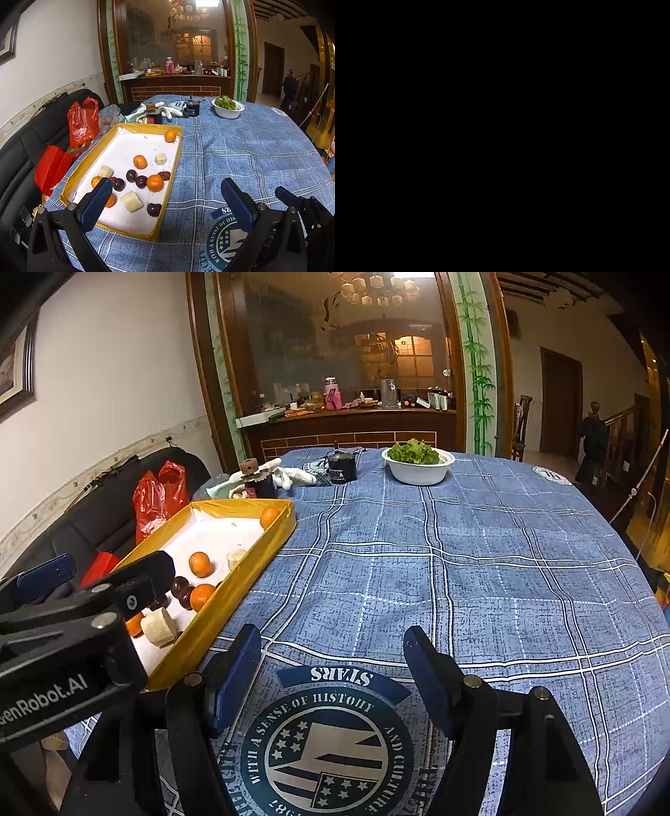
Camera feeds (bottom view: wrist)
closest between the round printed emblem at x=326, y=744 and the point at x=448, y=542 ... The round printed emblem at x=326, y=744.
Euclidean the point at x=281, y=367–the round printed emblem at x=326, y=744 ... 169.1 cm.
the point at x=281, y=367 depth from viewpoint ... 120.3 cm.
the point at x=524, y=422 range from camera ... 165.0 cm.
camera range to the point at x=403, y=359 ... 97.8 cm.
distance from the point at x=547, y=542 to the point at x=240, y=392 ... 161.7 cm.
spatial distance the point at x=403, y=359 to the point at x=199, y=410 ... 143.4 cm.
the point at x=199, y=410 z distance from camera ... 147.1 cm.
